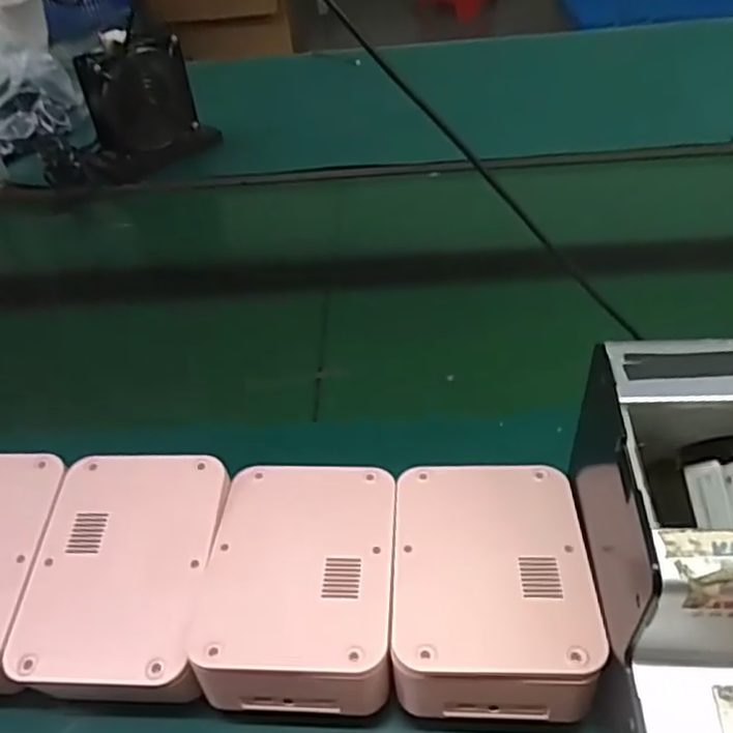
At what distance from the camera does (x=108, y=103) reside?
792 mm

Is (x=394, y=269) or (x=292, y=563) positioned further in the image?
(x=394, y=269)

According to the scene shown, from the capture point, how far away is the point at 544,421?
482 mm

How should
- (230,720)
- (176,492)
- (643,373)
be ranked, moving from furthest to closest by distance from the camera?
(176,492)
(230,720)
(643,373)

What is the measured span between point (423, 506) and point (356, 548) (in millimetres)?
46

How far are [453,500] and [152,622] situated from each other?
6.73 inches

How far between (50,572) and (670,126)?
0.865 metres

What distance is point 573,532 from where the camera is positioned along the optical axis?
359mm

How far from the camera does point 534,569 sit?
0.346 meters

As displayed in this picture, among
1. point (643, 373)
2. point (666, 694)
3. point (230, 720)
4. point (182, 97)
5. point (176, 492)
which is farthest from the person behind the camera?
point (182, 97)

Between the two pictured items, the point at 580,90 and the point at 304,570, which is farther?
the point at 580,90

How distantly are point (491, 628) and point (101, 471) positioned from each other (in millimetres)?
240

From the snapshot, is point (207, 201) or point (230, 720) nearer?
point (230, 720)

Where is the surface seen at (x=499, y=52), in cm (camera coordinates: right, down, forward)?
(17.6, -41.6, 90.8)

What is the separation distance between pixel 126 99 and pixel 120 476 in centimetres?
56.5

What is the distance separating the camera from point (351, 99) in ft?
2.877

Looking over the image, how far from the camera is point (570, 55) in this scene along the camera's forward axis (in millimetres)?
898

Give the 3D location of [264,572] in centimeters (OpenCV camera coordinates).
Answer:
(-5.4, 10.8, 36.2)

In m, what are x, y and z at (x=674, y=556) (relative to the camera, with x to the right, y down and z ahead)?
(0.111, 0.069, 0.248)

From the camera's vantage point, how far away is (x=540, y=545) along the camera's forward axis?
1.170ft

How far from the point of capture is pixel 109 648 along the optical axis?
1.127ft

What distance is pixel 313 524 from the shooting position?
0.381m
